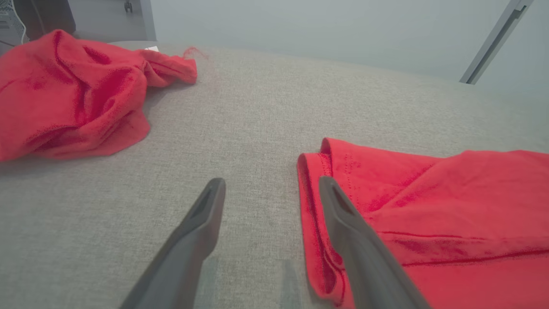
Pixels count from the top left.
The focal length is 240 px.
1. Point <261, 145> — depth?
approximately 8.5 inches
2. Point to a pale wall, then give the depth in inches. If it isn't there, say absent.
<304, 17>, 24.6 inches
